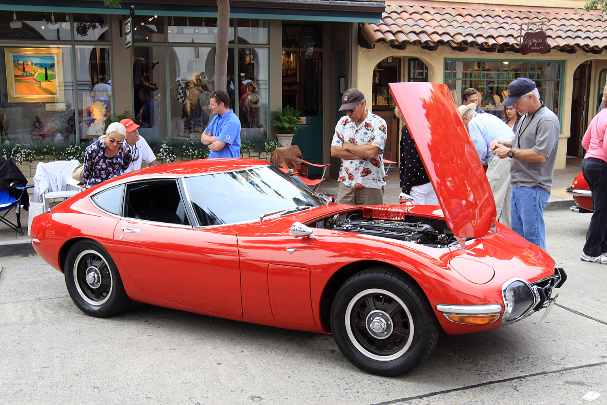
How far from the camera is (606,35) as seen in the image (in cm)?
1279

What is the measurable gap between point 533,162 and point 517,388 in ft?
8.66

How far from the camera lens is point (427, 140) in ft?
12.5

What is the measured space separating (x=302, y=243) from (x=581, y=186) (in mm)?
5519

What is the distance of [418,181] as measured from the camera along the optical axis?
233 inches

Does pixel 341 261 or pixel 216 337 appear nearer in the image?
pixel 341 261

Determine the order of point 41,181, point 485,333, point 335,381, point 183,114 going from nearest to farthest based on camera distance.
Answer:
point 335,381 → point 485,333 → point 41,181 → point 183,114

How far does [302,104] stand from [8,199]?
23.3 ft

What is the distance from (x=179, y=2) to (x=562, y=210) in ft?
25.4

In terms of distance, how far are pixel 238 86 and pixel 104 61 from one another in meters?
2.66

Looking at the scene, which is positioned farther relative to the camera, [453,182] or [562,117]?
[562,117]

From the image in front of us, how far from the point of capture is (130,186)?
4734 millimetres

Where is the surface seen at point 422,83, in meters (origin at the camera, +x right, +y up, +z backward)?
(0.88, 0.87, -4.04)

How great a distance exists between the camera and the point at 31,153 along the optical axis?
32.5ft

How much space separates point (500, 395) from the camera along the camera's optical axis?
3.31 meters

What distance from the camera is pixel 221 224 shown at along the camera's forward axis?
4.21m

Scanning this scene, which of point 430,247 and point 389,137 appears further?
point 389,137

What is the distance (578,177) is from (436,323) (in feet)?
17.6

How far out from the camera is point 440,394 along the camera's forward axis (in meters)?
3.33

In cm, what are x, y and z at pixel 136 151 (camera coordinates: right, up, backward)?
(-224, 68, -738)

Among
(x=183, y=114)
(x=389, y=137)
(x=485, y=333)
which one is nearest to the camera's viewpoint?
(x=485, y=333)

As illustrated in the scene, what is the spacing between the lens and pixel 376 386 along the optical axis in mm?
3432

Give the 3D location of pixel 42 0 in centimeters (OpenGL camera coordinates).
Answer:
(-429, 331, -903)
